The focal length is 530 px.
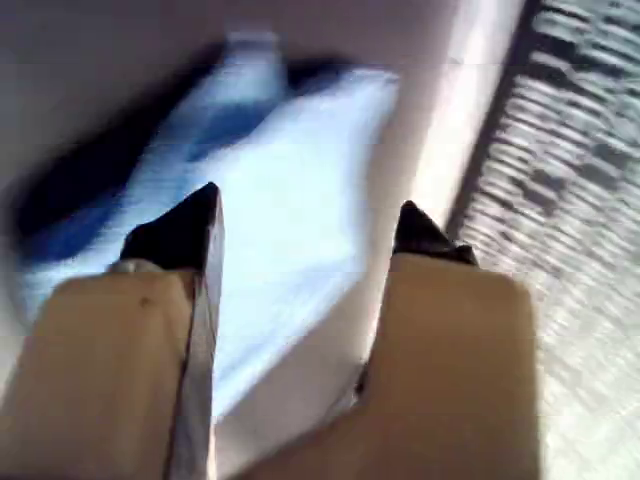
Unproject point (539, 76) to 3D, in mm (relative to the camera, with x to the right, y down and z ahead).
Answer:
(241, -171, 524)

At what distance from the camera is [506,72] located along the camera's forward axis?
0.54 m

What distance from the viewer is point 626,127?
0.51m

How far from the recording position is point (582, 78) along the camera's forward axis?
0.51 meters

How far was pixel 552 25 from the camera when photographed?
1.608 ft

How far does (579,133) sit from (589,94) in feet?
0.14

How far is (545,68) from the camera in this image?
516mm

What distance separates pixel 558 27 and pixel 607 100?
0.282ft

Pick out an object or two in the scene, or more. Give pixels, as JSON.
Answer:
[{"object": "cloth", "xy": [290, 200]}]

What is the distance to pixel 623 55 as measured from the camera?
47.6cm

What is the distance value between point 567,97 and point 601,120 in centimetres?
4.0

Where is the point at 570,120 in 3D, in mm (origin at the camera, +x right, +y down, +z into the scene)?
(278, -130, 535)

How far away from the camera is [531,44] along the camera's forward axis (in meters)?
0.51

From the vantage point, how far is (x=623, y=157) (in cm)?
52.9
